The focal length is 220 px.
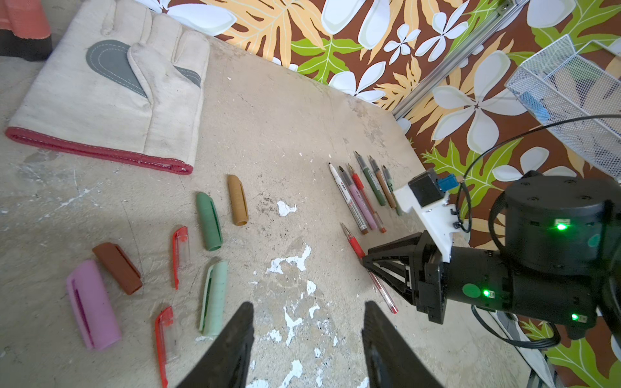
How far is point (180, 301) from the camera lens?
18.1 centimetres

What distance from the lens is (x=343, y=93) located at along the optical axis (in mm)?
598

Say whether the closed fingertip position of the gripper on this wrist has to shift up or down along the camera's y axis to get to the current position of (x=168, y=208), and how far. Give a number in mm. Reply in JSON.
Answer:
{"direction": "up", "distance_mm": 35}

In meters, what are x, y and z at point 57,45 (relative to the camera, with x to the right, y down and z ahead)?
(-0.253, -0.138, 0.218)

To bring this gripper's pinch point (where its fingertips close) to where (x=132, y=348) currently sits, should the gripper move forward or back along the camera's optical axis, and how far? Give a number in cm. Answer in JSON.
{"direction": "forward", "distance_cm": 5.9}

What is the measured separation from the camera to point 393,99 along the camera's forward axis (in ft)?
2.490

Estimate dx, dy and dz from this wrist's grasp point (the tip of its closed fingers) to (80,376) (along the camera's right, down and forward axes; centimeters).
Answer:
(-14.4, 5.8, 4.1)

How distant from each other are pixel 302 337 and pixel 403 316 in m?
0.175

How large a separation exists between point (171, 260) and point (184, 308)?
0.041 meters

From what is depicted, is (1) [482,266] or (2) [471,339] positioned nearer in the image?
(1) [482,266]

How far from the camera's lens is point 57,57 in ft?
0.686

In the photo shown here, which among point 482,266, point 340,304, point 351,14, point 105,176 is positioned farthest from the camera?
point 351,14

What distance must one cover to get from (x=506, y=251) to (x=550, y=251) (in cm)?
3.8

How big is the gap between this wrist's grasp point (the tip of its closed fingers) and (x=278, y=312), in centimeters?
14.6

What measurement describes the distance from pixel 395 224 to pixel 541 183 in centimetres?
24.3

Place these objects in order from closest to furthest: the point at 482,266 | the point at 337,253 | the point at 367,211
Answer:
the point at 482,266
the point at 337,253
the point at 367,211

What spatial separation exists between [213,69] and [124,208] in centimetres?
24.9

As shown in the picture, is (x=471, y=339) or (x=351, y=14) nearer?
(x=471, y=339)

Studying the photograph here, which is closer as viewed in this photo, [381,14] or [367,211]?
[367,211]

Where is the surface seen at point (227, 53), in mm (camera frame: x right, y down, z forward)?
(-145, -229, 386)

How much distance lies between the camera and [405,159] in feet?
2.021

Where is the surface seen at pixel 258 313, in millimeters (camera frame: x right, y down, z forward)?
(-49, 110, 211)

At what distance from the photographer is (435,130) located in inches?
28.59

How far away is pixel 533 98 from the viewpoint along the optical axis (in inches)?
18.05

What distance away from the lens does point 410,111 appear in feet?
2.615

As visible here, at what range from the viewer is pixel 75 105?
0.656ft

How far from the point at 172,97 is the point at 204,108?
1.71 inches
